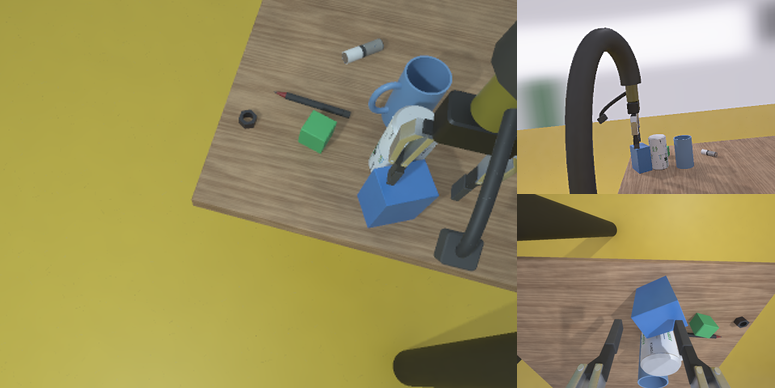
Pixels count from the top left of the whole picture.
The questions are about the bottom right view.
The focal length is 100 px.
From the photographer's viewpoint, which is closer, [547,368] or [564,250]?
[547,368]

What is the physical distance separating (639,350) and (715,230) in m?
0.898

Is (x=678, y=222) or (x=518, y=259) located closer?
(x=518, y=259)

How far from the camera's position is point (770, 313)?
3.538 ft

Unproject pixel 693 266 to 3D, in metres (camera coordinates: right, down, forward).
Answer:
(0.096, -0.049, 0.202)

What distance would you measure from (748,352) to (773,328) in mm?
493

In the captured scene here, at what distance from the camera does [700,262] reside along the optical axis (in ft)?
0.694

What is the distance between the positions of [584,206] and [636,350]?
0.890m

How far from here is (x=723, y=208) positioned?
2.135 ft

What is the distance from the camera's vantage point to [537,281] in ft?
0.721

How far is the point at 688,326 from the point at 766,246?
1024mm

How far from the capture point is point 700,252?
2.570 feet

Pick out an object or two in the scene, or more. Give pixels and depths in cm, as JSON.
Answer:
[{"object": "box", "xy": [656, 308], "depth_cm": 13.7}, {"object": "cube", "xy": [703, 325], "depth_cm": 22.7}, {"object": "can", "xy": [660, 355], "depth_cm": 14.4}, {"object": "nut", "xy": [740, 320], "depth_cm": 25.9}]

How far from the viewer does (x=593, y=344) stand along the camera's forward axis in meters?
0.329

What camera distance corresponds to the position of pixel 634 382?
0.473 metres

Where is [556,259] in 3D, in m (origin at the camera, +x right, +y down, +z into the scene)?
(-0.183, -0.065, 0.205)

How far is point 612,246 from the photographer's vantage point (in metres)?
0.766

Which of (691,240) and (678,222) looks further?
(691,240)
